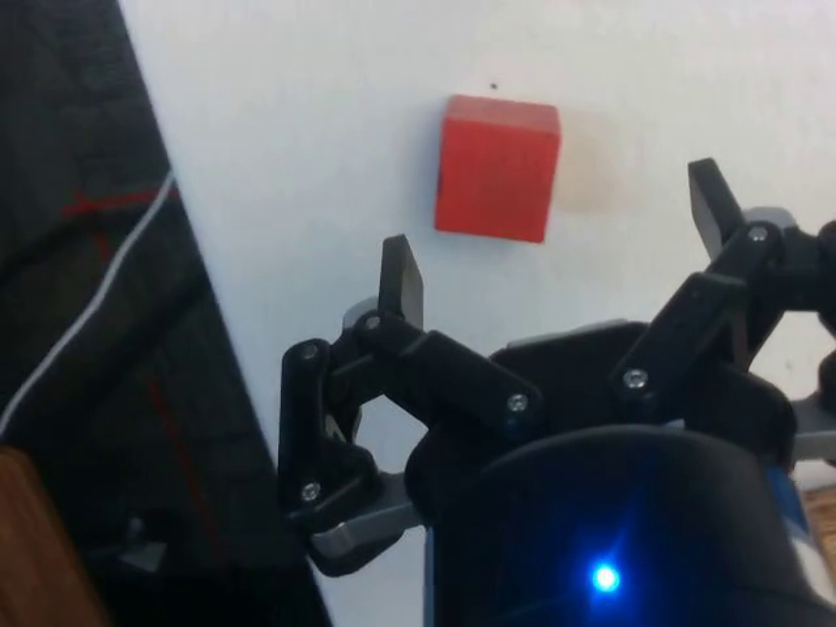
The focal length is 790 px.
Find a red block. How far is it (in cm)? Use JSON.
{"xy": [500, 144], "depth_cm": 32.6}
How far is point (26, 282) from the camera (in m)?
1.390
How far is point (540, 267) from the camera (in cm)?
40.2
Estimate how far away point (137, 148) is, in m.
1.257
